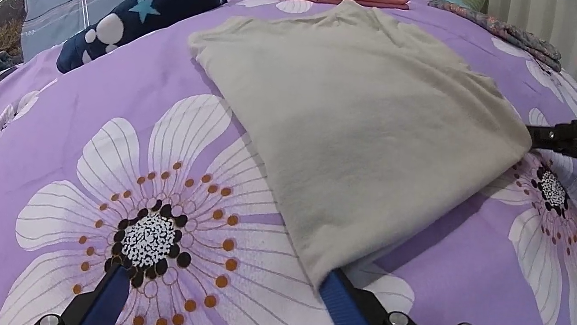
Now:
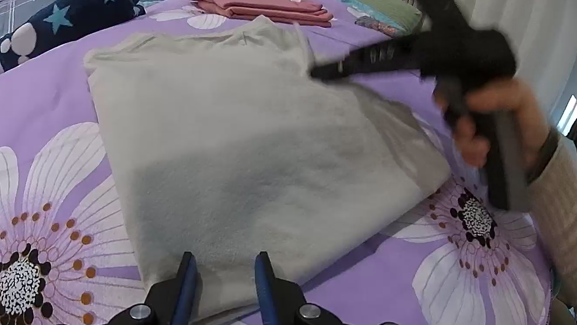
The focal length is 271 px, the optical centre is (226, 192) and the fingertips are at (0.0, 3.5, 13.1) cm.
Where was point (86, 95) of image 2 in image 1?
[195, 72]
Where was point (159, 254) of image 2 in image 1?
[297, 202]
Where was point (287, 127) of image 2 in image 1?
[393, 93]
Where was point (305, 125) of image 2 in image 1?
[409, 93]
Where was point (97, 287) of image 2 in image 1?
[240, 233]
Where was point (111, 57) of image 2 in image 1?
[215, 37]
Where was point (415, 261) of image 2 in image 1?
[509, 219]
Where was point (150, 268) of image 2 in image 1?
[289, 215]
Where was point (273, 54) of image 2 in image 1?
[368, 33]
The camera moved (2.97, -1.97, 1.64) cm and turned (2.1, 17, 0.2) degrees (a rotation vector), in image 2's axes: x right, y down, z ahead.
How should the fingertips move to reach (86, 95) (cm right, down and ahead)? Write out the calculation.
In image 1: (195, 72)
Lens distortion: too large to triangulate
Estimated depth ≈ 21.3 cm
Right of the camera ≈ -12.8 cm
Down from the camera ≈ -8.9 cm
From the fingertips = (right, down, depth) - fingertips = (-12.8, -8.9, 21.3) - (0.0, 3.5, 13.1) = (-12.8, -12.4, 8.2) cm
Between the fingers? no
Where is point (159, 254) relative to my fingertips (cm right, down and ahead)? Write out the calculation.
In image 1: (297, 202)
Lens distortion: too large to triangulate
Estimated depth ≈ 11.7 cm
Right of the camera ≈ -3.0 cm
Down from the camera ≈ 2.8 cm
From the fingertips = (right, down, depth) - fingertips = (-3.0, 2.8, 11.7) - (0.0, 3.5, 13.1) = (-3.0, -0.7, -1.4) cm
Between the fingers? maybe
